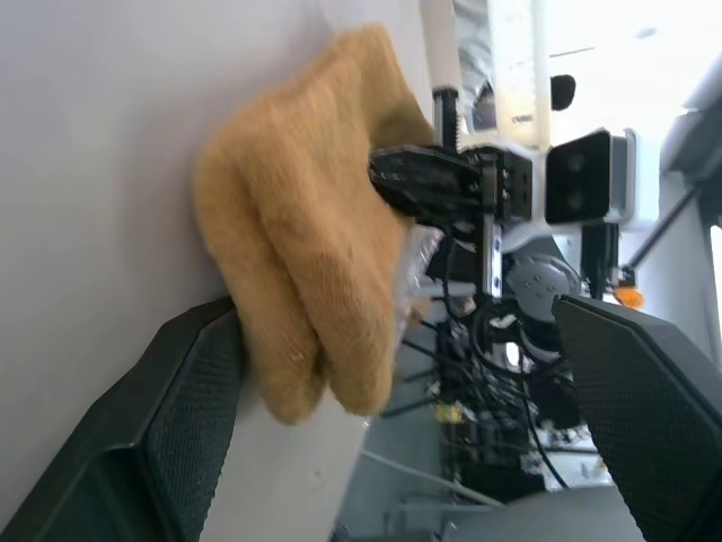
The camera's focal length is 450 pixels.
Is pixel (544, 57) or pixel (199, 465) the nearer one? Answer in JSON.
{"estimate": "pixel (199, 465)"}
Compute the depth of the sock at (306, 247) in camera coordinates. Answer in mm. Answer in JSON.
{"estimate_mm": 84}
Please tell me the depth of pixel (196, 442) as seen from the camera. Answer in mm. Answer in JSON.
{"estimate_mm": 69}
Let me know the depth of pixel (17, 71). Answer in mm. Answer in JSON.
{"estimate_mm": 63}
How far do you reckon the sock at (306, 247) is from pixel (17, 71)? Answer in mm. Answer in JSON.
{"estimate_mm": 50}
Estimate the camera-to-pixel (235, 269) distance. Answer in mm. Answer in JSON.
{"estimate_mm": 83}
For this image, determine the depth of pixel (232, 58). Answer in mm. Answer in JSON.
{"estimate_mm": 106}
